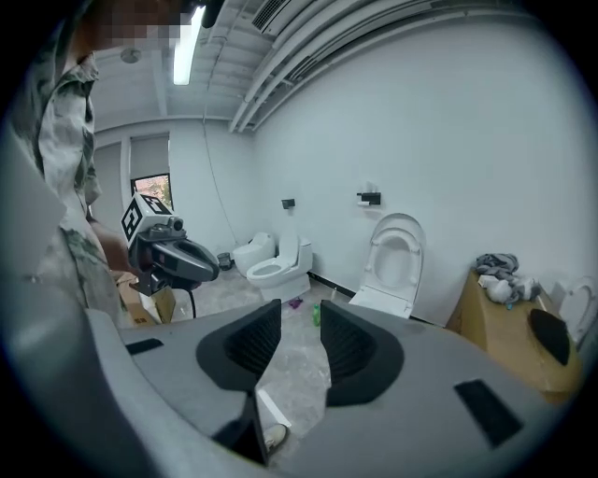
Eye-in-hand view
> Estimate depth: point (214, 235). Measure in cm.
~241.5cm
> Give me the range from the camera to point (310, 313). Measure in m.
~1.362m
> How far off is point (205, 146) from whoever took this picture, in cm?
~202.7cm
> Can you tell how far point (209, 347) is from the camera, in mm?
~44mm
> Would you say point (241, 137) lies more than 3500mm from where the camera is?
no
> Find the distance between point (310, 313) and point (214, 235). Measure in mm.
~2169mm
